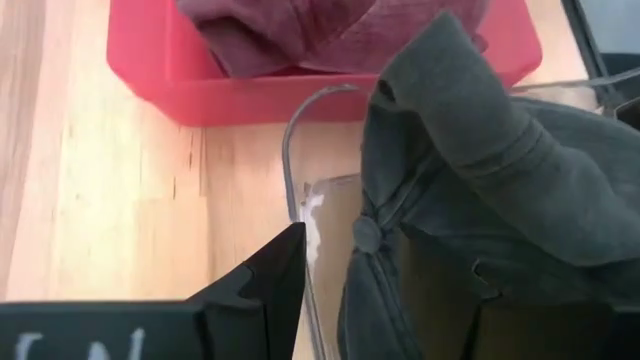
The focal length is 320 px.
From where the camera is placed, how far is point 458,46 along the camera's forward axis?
0.388 ft

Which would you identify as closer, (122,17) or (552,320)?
(552,320)

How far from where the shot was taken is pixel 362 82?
19.8 centimetres

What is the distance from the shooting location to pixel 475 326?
6.1 cm

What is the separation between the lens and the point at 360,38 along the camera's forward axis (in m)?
0.196

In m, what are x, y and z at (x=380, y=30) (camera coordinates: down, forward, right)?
(-0.093, 0.197, 0.035)

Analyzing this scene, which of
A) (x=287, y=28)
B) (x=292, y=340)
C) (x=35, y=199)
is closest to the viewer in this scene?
(x=292, y=340)

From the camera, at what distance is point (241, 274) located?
0.070 metres

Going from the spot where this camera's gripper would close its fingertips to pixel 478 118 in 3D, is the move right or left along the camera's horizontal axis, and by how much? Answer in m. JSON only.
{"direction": "right", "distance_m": 0.048}

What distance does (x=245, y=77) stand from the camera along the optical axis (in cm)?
18.2

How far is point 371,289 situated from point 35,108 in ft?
0.865

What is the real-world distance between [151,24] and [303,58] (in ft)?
0.319

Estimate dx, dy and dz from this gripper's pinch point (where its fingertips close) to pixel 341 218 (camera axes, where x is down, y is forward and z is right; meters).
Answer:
(0.007, 0.124, 0.003)

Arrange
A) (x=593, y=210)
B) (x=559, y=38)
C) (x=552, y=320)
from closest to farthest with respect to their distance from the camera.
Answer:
(x=552, y=320), (x=593, y=210), (x=559, y=38)

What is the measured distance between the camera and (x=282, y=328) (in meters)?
0.073

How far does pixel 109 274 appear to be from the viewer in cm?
20.7

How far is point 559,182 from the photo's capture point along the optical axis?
0.418 ft

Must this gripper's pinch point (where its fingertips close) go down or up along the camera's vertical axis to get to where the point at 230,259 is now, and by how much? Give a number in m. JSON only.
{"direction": "down", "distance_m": 0.033}

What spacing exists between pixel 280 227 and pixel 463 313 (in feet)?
0.570

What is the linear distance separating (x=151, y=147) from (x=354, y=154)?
0.150 meters

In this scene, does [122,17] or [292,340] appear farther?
[122,17]

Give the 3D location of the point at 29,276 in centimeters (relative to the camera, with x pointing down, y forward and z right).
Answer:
(5.9, 20.1, -18.4)

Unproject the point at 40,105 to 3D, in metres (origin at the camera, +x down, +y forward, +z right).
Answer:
(-0.056, 0.232, -0.204)

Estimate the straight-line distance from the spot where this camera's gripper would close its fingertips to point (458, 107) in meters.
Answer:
0.063

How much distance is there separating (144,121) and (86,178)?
55 millimetres

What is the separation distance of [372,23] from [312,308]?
0.184 meters

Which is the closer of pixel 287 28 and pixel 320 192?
pixel 287 28
